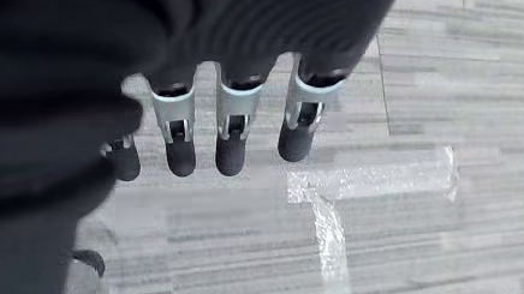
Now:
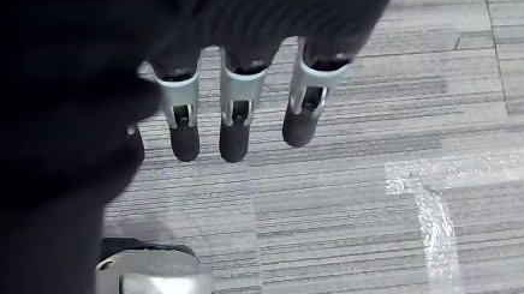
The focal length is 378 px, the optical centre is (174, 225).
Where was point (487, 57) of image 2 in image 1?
[374, 81]
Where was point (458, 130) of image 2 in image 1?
[348, 145]
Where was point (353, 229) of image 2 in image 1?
[259, 235]
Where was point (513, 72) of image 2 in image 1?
[395, 97]
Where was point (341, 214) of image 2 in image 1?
[248, 220]
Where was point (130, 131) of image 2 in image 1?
on the gripper
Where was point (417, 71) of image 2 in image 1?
hidden
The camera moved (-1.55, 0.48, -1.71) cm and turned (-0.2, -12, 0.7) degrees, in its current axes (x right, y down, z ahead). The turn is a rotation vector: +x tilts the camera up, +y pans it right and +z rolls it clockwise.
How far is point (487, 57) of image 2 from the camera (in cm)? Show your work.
In image 1: (374, 81)
Lens distortion: small
Without the rotation = (374, 81) rotated by (0.2, 12, -0.7) degrees = (488, 54)
Disparity in y = 54 - 57 = -3 px, too small to triangulate
Estimated depth ≈ 63.0 cm
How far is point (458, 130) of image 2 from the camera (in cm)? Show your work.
In image 1: (348, 145)
Lens distortion: small
Without the rotation = (348, 145) rotated by (0.2, 12, -0.7) degrees = (455, 130)
Disparity in x = 455 - 458 = -3 px, too small to triangulate
Estimated depth ≈ 62.5 cm
